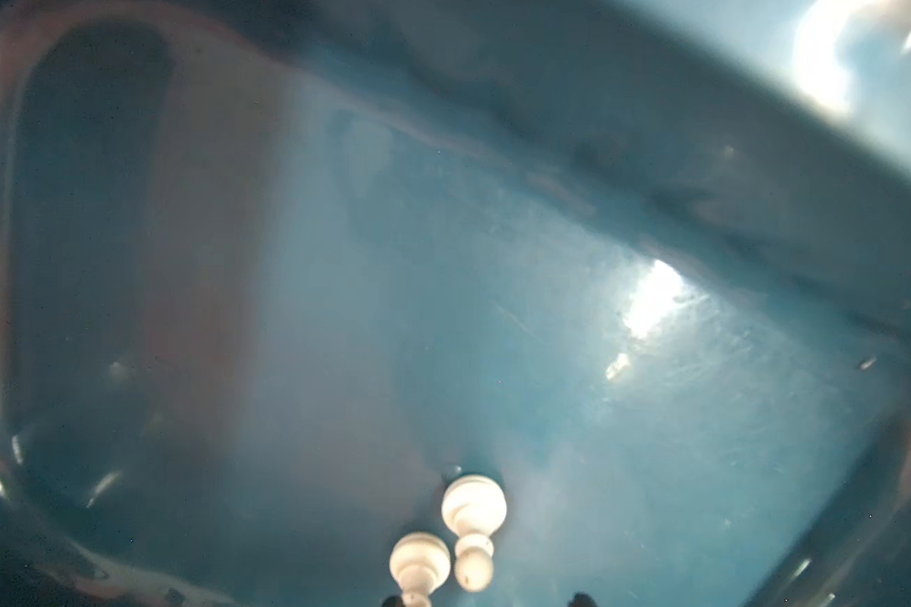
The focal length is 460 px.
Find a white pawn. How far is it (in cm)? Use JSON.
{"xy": [472, 501], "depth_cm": 11.3}
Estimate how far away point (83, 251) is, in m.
0.095
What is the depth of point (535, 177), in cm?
8.7
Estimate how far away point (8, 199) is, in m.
0.090
